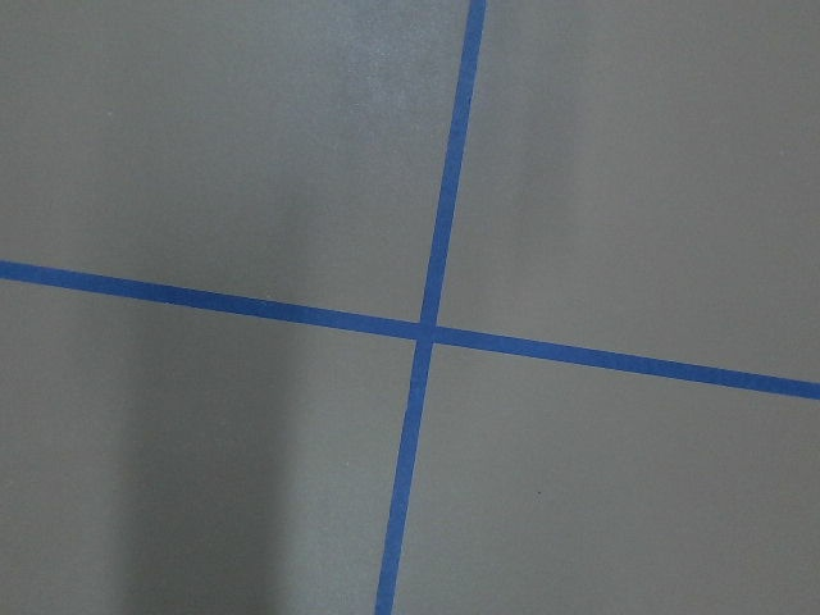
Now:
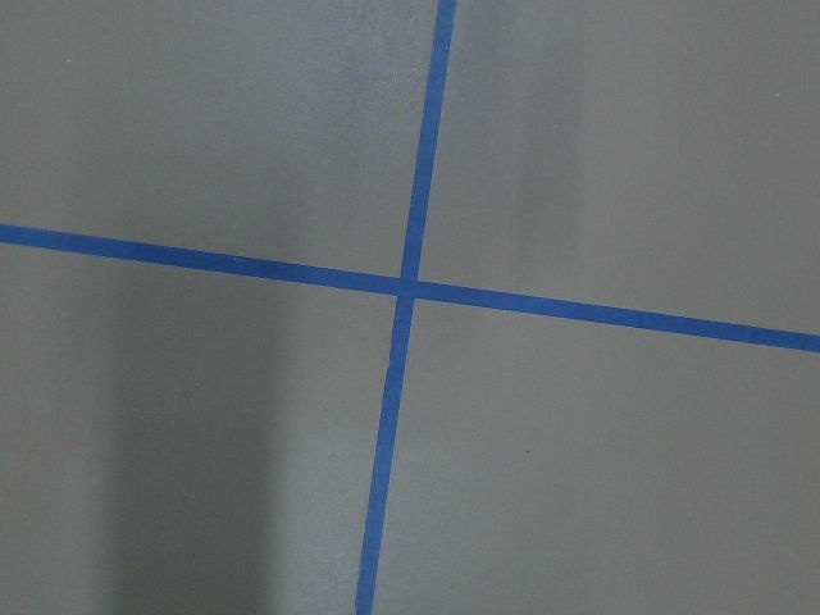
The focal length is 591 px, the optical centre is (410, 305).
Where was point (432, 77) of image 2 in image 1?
[453, 131]
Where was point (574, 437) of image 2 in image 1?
[584, 479]
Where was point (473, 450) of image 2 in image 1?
[487, 491]
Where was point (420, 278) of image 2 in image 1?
[439, 324]
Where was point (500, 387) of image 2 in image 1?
[513, 430]
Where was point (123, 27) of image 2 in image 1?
[158, 78]
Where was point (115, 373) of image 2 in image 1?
[142, 412]
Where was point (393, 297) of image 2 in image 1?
[413, 342]
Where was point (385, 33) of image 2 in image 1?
[409, 88]
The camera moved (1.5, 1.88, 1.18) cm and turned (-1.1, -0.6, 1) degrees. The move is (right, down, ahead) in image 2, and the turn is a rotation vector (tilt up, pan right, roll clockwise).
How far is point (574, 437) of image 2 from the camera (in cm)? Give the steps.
In image 1: (584, 479)
Lens distortion: small
Without the rotation = (584, 479) rotated by (1.1, 0.6, -1) degrees = (593, 464)
Shift in y = 464 − 437 = 27 px
Pixels from centre = 464 − 305 = 159 px
Depth = (focal length × move down − pixels from centre × move ahead) ÷ shift = (591 × 1.88 − 159 × 1.18) ÷ 27 = (1111.08 − 187.62) ÷ 27 = 923.46 ÷ 27 = 34.2 cm
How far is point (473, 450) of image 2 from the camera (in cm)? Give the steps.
In image 1: (487, 491)
Lens distortion: small
Without the rotation = (487, 491) rotated by (1.1, 0.6, -1) degrees = (496, 477)
Shift in y = 477 − 450 = 27 px
Pixels from centre = 477 − 305 = 172 px
Depth = (focal length × move down − pixels from centre × move ahead) ÷ shift = (591 × 1.88 − 172 × 1.18) ÷ 27 = (1111.08 − 202.96) ÷ 27 = 908.12 ÷ 27 = 33.6 cm
